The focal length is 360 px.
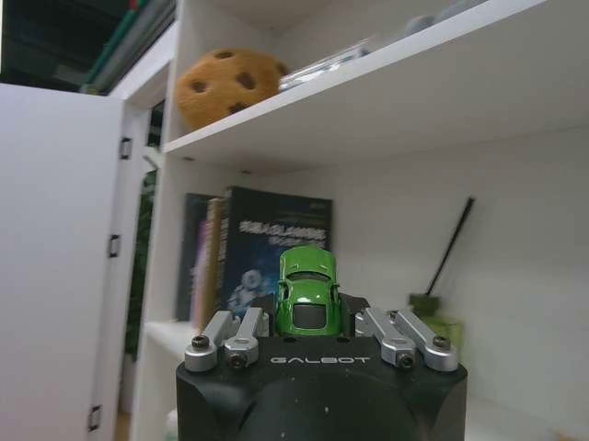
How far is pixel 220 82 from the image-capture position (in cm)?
24.9

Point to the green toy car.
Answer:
(309, 290)
